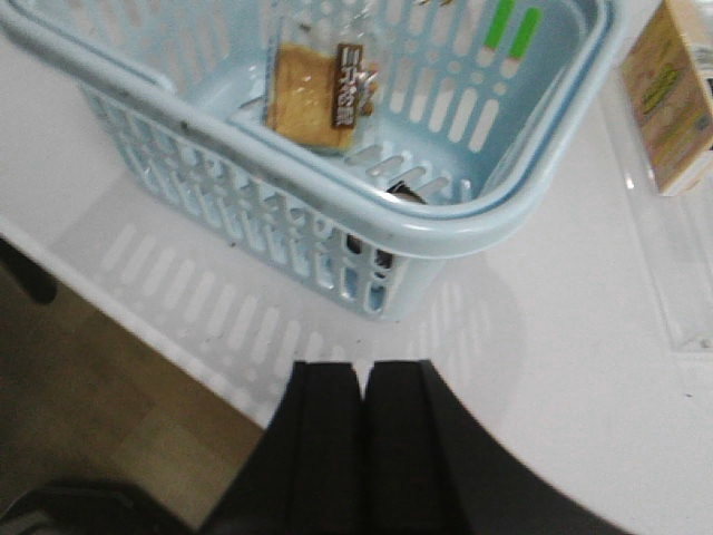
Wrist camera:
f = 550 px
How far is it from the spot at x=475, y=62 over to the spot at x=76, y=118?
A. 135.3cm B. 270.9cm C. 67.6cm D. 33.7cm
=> D.
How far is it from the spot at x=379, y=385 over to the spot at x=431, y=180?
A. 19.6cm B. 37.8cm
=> B.
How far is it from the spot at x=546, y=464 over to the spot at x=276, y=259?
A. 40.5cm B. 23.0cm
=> B.
